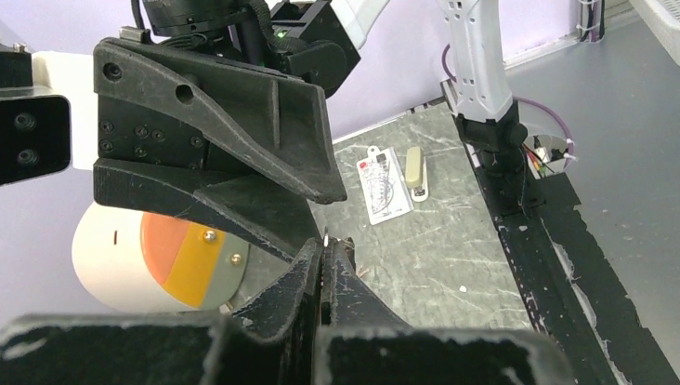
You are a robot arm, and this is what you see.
(1) So which is further, the spot at (x=381, y=320) or the spot at (x=367, y=159)?
Solution: spot at (x=367, y=159)
(2) What's the distance to the spot at (x=257, y=166) from the camera position (mm)? Leave out the unit.
Solution: 158
(3) How far is the spot at (x=82, y=83) from me, looking through this camera (mm)? Leave out the unit.
Solution: 194
(4) For my depth test, please say which of the spot at (x=638, y=5) and the spot at (x=113, y=258) is the farther object.
Solution: spot at (x=638, y=5)
(5) how far apart the spot at (x=113, y=258) and the spot at (x=381, y=320)
I need it in mm. Leave out the unit.
Solution: 644
(6) distance camera the spot at (x=197, y=301)
I need it in mm. Leave out the unit.
Solution: 648
